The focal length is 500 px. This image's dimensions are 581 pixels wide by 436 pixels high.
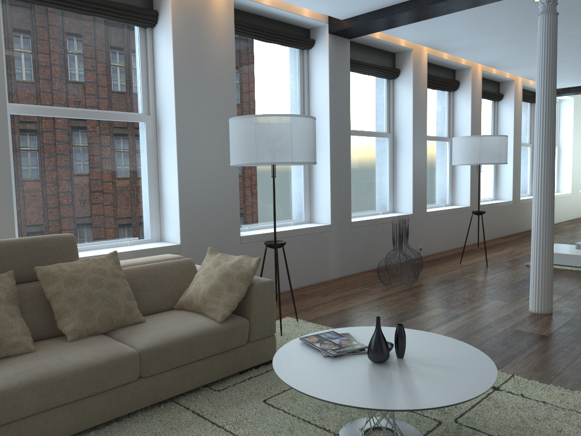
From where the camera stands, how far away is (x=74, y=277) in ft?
9.51

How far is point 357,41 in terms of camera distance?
21.6ft

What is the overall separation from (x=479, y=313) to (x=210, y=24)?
3.60 metres

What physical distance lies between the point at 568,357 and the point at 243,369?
86.7 inches

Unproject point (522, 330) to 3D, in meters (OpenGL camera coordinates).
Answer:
(1.87, -0.90, -4.04)

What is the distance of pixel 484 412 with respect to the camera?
2645 mm

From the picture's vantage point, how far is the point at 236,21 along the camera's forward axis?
512cm

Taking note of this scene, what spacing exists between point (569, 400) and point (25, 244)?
3.19 meters

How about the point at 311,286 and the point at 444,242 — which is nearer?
the point at 311,286

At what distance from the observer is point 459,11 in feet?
17.9

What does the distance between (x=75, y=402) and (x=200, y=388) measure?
0.76 meters

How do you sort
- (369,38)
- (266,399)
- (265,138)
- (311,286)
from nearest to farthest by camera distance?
1. (266,399)
2. (265,138)
3. (311,286)
4. (369,38)

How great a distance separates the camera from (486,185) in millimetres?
9795

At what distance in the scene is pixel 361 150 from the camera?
6.90 metres

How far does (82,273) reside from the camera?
2.94 m

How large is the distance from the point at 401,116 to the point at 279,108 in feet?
7.53

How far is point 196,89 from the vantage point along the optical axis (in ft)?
15.0

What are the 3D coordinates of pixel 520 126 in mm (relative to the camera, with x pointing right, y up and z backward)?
(4574, 1811, -10004)

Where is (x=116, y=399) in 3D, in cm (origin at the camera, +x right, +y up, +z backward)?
(-90, -93, -258)

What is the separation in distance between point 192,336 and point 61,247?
0.98m

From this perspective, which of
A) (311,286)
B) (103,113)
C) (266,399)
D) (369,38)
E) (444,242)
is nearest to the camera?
(266,399)

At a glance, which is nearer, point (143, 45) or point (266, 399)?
point (266, 399)

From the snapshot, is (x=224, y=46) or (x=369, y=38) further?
(x=369, y=38)
